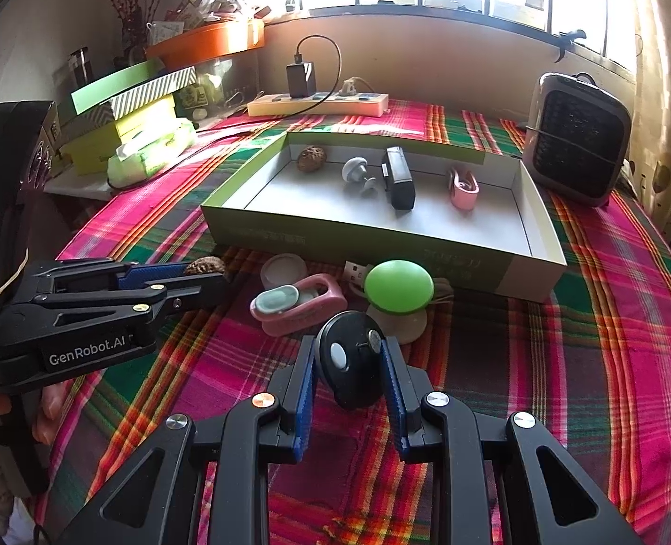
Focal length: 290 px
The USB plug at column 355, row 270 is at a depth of 0.161 m.
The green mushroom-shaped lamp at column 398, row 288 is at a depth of 0.133 m.
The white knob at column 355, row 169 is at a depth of 0.240 m.
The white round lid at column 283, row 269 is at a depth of 0.164 m.
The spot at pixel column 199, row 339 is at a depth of 0.155 m.
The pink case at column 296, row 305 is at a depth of 0.144 m.
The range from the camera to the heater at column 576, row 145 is 0.191 m.
